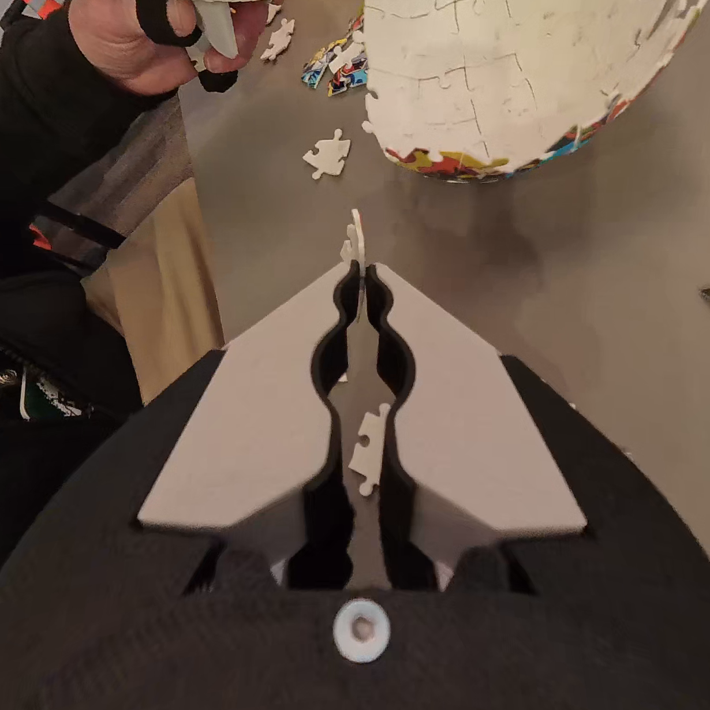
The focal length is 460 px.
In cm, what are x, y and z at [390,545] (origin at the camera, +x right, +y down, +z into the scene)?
(1.5, 7.7, 20.0)

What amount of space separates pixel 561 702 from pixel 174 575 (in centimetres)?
4.5

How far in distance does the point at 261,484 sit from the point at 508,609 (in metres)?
0.04

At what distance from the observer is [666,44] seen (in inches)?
5.16

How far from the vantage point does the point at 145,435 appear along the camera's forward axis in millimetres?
79

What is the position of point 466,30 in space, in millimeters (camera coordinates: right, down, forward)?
(46, -135, 180)

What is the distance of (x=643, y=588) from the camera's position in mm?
60

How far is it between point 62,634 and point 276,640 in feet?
0.08

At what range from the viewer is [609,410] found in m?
0.17

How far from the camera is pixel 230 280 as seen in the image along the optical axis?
0.32m

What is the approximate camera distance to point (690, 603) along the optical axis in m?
0.06

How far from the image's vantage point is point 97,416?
283mm

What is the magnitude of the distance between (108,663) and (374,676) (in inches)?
1.05

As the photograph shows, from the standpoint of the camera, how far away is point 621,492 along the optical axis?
0.232 ft

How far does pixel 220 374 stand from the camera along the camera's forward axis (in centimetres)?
9.0

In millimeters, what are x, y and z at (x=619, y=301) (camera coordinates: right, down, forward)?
(98, -21, 171)
